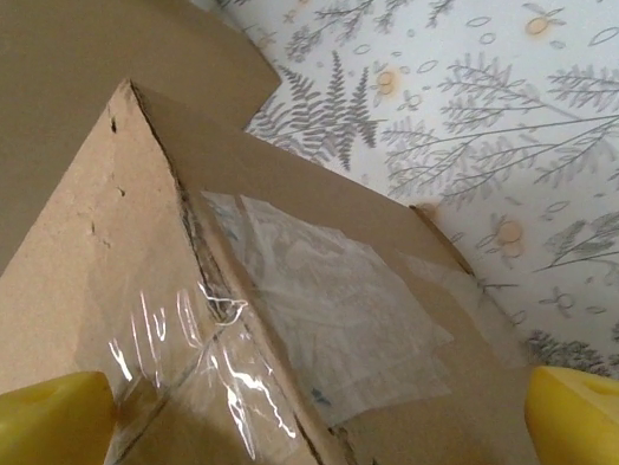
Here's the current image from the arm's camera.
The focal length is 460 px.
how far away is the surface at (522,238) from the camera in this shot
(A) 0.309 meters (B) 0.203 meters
B
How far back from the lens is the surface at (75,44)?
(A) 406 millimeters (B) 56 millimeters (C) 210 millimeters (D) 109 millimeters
C
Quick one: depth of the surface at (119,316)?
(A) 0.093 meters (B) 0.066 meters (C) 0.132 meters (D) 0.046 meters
A
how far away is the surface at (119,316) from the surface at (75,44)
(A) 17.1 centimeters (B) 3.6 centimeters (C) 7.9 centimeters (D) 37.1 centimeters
A
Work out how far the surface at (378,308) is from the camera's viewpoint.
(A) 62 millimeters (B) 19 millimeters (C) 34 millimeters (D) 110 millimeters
D
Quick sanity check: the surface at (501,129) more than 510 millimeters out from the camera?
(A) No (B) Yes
A
